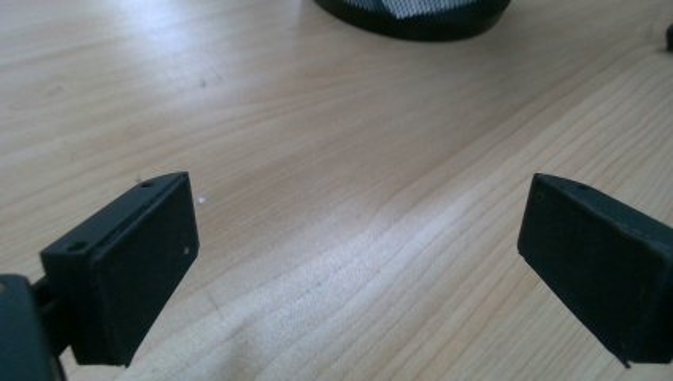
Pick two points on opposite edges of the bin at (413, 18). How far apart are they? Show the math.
True size ≈ 13.0 cm
Edge pixels: (342, 20), (497, 20)
Size in pixels = 497 - 342 = 155 px
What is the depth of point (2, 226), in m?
0.15
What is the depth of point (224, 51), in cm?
24.0
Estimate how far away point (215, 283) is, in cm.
14.7
